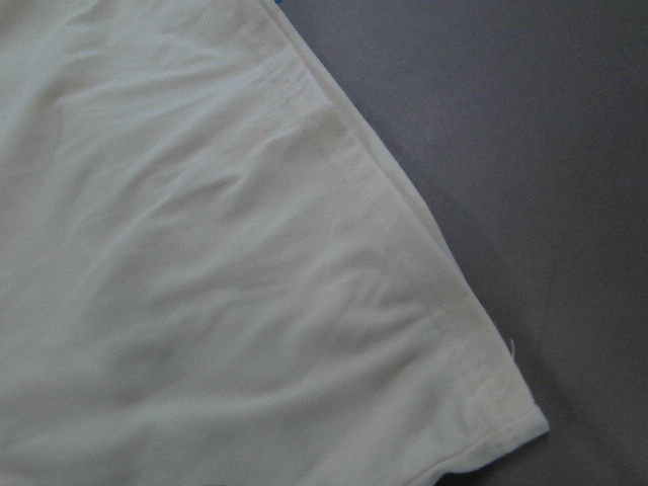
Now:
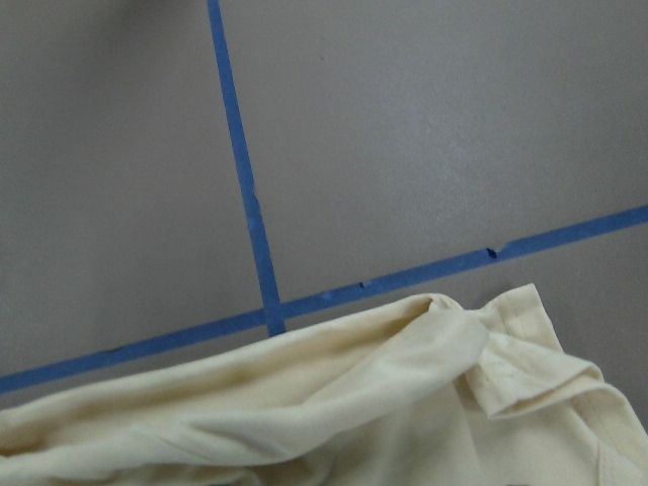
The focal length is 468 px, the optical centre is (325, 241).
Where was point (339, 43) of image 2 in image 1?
out of view
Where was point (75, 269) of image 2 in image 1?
out of view
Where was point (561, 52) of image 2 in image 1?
out of view
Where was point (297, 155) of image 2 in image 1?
out of view
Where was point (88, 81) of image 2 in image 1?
out of view
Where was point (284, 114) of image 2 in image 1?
out of view
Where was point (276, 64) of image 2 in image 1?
out of view
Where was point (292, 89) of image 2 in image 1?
out of view
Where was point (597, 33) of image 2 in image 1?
out of view
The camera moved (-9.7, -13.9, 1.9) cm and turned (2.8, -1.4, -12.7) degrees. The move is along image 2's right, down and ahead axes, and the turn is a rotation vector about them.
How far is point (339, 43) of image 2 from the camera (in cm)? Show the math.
Same point in image 1: out of view, so can't triangulate
Depth ≈ 35.5 cm
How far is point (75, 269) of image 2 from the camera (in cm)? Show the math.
Same point in image 1: out of view, so can't triangulate
Depth ≈ 29.8 cm
